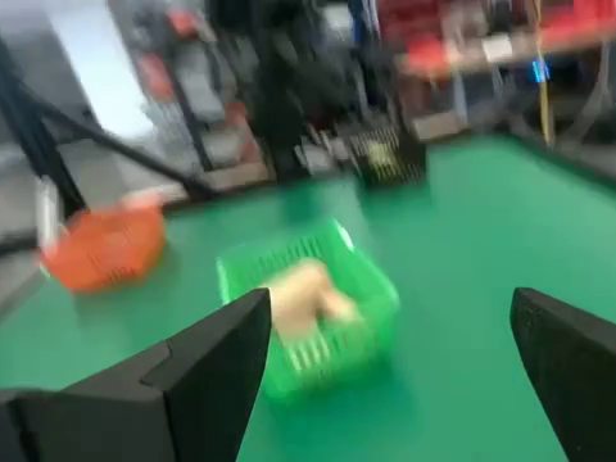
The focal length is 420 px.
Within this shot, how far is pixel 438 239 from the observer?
1.380ft

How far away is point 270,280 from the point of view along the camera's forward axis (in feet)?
1.279

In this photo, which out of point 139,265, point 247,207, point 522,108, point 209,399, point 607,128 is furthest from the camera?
point 522,108

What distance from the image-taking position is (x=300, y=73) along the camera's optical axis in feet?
1.385

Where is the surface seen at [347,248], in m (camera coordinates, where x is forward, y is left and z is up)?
(0.346, -0.033, -0.014)

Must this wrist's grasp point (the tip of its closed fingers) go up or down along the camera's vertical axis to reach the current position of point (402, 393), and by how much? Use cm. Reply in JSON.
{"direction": "down", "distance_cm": 8.5}

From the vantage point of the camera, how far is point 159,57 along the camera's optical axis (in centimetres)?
233.3

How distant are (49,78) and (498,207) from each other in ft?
16.412

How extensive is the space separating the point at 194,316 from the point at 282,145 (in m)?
0.355

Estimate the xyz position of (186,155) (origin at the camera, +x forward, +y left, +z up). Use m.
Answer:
(2.581, 0.721, 0.451)

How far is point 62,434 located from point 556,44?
2.667 metres

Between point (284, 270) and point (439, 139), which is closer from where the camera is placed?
point (284, 270)

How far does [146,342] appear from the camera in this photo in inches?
15.42

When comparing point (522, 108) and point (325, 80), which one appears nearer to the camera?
point (325, 80)

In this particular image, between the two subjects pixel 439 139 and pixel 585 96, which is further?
pixel 585 96

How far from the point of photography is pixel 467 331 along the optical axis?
0.294m

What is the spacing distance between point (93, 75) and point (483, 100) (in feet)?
12.266

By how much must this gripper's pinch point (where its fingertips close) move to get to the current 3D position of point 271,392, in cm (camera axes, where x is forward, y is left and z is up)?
(17.0, 4.5, -8.7)

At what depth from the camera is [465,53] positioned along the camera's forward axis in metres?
2.238

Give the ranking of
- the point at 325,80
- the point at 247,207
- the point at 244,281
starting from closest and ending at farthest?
1. the point at 244,281
2. the point at 325,80
3. the point at 247,207

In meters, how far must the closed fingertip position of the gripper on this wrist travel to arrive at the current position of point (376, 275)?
0.186

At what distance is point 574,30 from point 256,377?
2716mm

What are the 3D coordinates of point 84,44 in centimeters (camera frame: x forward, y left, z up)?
(424.1, 215.6, 180.9)

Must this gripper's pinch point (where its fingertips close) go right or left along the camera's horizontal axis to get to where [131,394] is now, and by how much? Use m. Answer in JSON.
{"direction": "left", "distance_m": 0.045}

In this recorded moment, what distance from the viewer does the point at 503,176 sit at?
520 mm

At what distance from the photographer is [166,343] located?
0.076 metres

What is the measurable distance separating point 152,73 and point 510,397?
2579mm
